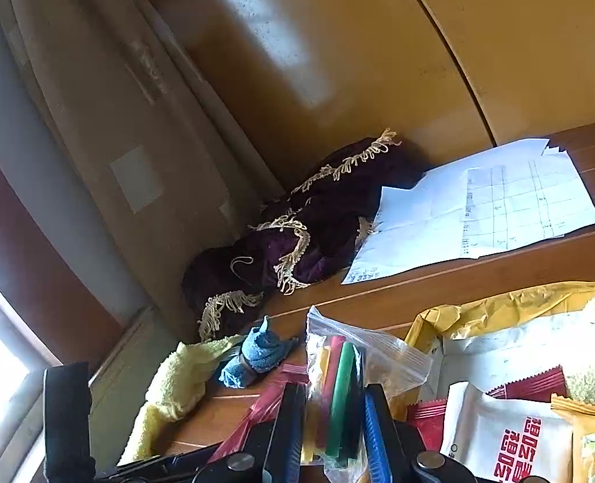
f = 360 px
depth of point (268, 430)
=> ~8.7 cm.
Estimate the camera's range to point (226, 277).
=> ~48.9 cm.
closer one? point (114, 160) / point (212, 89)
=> Point (114, 160).
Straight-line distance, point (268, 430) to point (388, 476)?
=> ~3.7 cm.
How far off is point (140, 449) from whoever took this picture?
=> ~31.0 cm.
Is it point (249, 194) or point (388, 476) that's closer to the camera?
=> Point (388, 476).
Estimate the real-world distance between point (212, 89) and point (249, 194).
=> ~22.3 cm.
